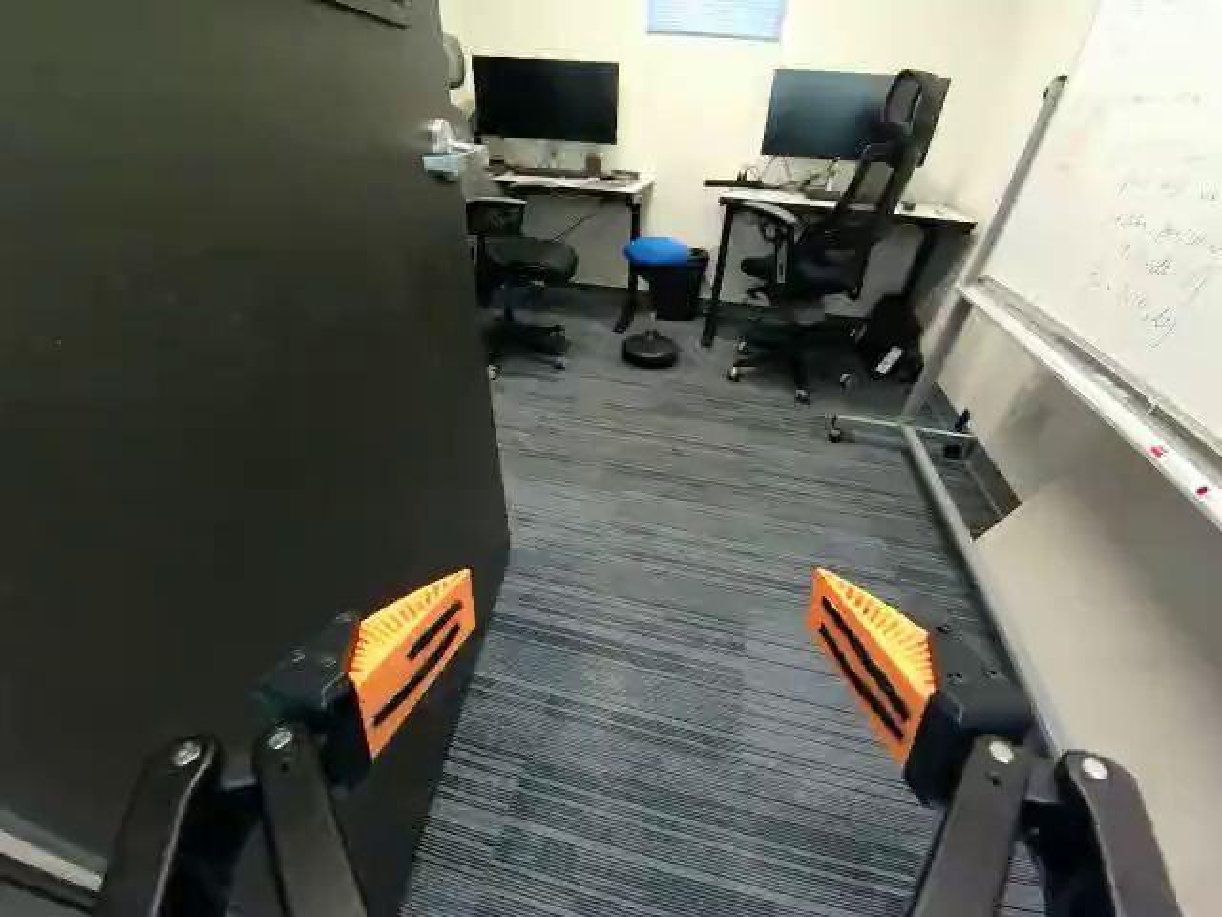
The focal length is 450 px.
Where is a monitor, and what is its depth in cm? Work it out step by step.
Location: (545, 100)
Edge pixels: (476, 96), (617, 104)
Span in the image = √((617 - 476)² + (104 - 96)²) = 141 px
True span ≈ 80.0 cm
Depth = focal length × true span / span in the image = 450 × 80.0 / 141 = 255.3 cm
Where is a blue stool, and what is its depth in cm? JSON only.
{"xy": [652, 256], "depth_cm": 210.3}
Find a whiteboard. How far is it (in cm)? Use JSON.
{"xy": [1110, 243], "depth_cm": 98.0}
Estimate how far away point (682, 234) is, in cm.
296.1
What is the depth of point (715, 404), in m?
2.19
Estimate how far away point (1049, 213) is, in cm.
121.1
